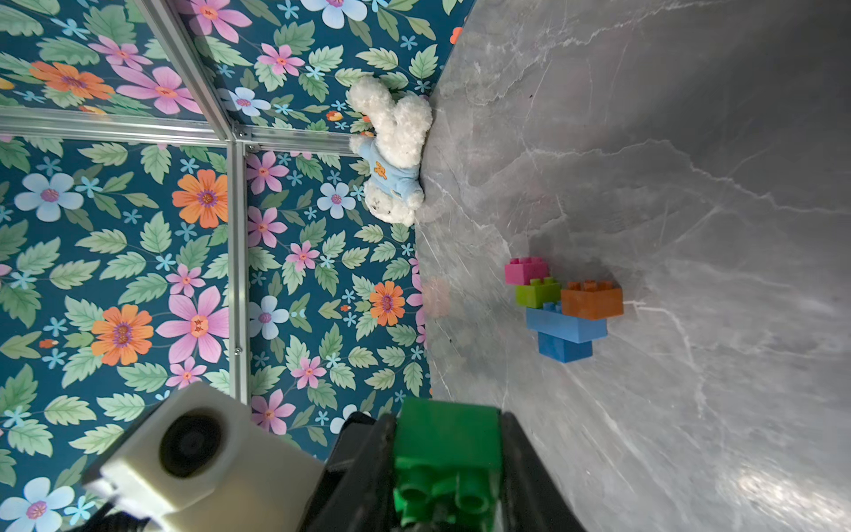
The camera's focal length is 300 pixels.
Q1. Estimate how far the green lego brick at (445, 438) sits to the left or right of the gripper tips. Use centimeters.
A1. right by 0.1

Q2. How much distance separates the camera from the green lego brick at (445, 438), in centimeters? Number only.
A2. 8.2

